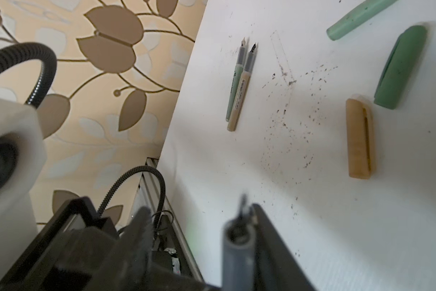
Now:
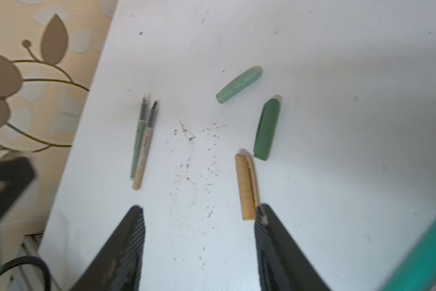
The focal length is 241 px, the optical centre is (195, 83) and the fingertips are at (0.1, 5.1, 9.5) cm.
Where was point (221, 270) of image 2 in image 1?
[315, 225]
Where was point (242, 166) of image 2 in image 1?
[355, 115]
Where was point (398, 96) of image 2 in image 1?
out of view
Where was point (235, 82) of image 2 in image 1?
[356, 10]
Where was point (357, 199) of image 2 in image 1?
out of view
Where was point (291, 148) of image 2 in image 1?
out of view
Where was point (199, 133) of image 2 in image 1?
[301, 76]
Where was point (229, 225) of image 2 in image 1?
[331, 179]
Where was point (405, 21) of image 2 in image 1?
out of view
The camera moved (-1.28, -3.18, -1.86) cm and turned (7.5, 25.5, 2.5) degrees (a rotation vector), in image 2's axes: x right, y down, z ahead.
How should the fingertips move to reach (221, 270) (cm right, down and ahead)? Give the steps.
Same point in image 1: (315, 225)
Lens distortion: small, but non-square pixels can throw off triangulation
Depth ≈ 23.5 cm
Right of the camera ≈ 2.5 cm
Down from the camera ≈ 17.1 cm
Offset = (right, down, depth) - fingertips = (2.5, 17.1, 23.5) - (0.1, 5.1, 9.5) = (2.4, 12.0, 14.0) cm
Between the fingers? no
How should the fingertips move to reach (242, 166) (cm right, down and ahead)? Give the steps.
Same point in image 1: (355, 115)
Lens distortion: small, but non-square pixels can throw off triangulation
Depth ≈ 24.5 cm
Right of the camera ≈ 4.8 cm
Down from the camera ≈ 7.9 cm
Offset = (right, down, depth) - fingertips = (4.8, 7.9, 24.5) - (0.1, 5.1, 9.5) = (4.7, 2.8, 15.0) cm
Between the fingers? no
